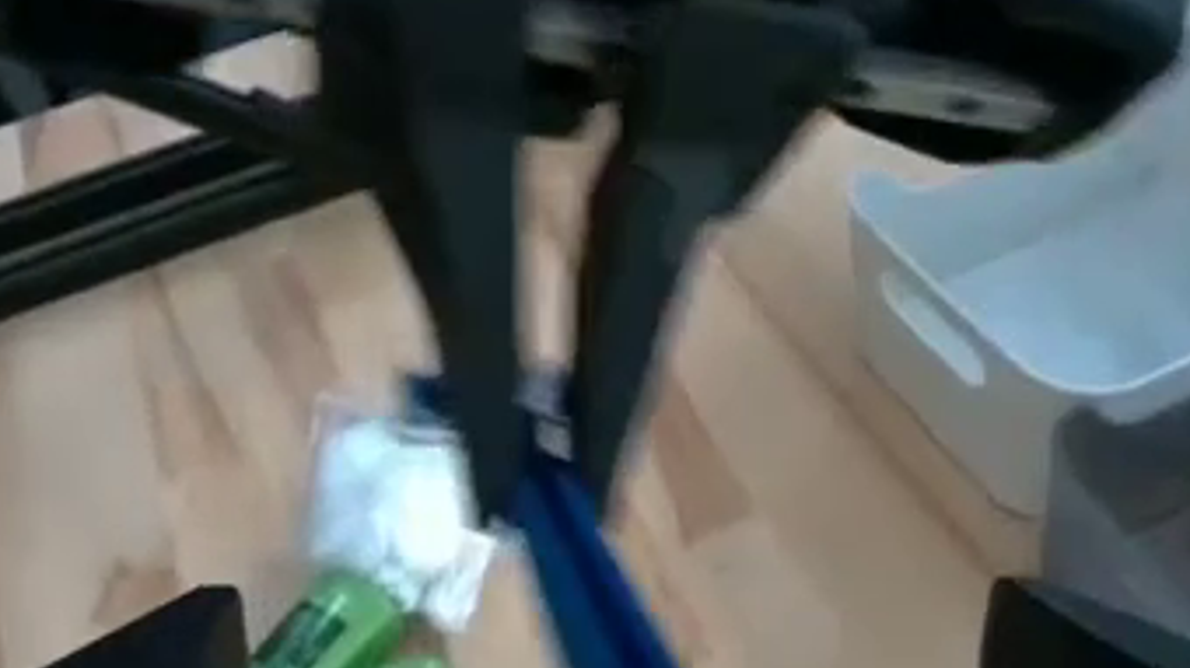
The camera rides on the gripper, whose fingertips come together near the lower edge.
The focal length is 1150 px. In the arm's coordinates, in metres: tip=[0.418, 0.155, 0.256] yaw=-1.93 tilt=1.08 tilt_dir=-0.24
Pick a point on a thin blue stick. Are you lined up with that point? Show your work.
Thin blue stick: at (593, 634)
Going straight down, the gripper lands at: (644, 646)
Gap right in the picture ≈ -0.004 m
Gap up in the picture ≈ 0.000 m
Picture right, in the arm's axes = (cos(yaw), sin(yaw)) = (cos(-1.93), sin(-1.93)) = (-0.352, -0.936)
Picture up, in the arm's axes = (-sin(yaw), cos(yaw)) = (0.936, -0.352)
Move = gap right · picture right + gap up · picture up = -0.004 · (-0.352, -0.936) + 0.000 · (0.936, -0.352) = (0.001, 0.004) m
Goal = tip + move = (0.418, 0.155) + (0.001, 0.004) = (0.419, 0.159) m
Length of the move = √(0.001² + 0.004²) = 0.004 m
Lined up (within 0.02 m)? 0.004 < 0.02, so yes
